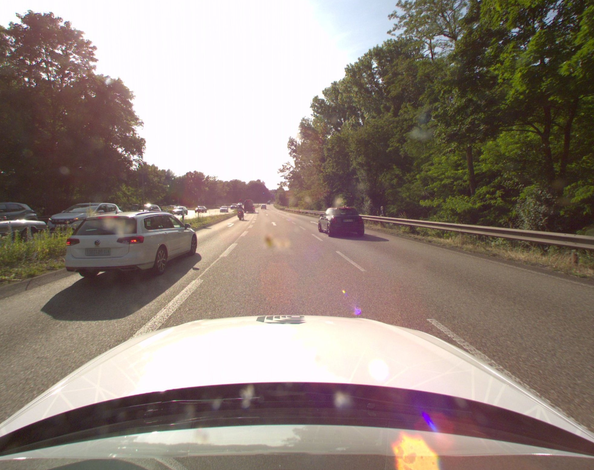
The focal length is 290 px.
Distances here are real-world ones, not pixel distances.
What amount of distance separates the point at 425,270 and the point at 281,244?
5.84 meters

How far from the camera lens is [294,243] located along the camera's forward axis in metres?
11.9

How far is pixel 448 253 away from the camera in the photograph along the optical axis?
935 centimetres

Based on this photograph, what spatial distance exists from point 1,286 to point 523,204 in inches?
596

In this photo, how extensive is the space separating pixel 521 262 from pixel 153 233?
29.4 ft

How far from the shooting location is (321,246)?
36.8 ft

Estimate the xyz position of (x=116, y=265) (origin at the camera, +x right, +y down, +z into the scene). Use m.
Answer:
(-3.23, 0.54, 5.10)

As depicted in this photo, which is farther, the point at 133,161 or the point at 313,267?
the point at 133,161

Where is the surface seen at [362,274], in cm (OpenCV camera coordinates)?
(140, 82, 664)

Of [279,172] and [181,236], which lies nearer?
[181,236]

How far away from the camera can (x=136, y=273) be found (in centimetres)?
555

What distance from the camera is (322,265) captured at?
762cm

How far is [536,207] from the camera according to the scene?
11.0 m

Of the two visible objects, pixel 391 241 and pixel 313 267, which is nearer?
pixel 313 267

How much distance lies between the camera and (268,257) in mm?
8880

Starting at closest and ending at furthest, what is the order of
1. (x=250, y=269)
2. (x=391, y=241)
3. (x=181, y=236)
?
(x=250, y=269) → (x=181, y=236) → (x=391, y=241)

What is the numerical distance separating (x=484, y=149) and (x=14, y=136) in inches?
1430

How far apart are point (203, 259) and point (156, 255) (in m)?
2.25

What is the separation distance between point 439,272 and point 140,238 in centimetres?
643

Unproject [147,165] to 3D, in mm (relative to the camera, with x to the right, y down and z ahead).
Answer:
(-27883, -12697, 51724)

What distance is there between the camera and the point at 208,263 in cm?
785

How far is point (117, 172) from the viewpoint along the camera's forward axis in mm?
31865

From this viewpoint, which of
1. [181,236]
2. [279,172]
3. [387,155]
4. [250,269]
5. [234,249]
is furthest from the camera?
[279,172]
